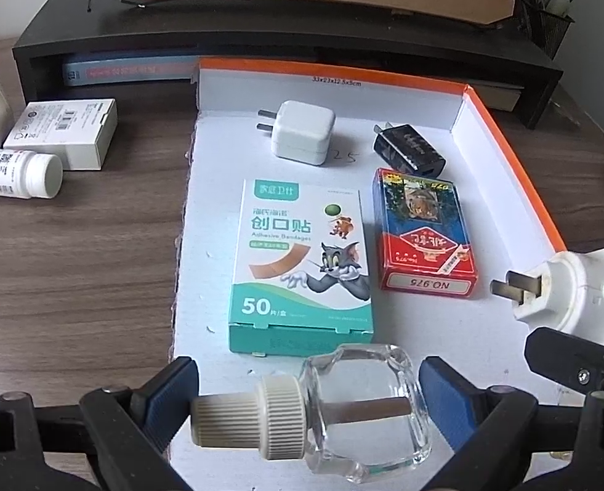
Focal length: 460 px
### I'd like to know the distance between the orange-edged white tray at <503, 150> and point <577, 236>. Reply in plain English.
About 10 cm.

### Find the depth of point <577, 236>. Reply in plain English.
The depth is 33 cm.

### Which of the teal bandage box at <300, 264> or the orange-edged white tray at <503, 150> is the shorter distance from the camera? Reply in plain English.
The teal bandage box sits closer.

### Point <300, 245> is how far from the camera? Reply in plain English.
24 cm from the camera.

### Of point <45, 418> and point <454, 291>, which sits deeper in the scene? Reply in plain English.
Looks like point <454, 291>.

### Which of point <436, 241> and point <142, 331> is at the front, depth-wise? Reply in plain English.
Point <142, 331> sits closer.

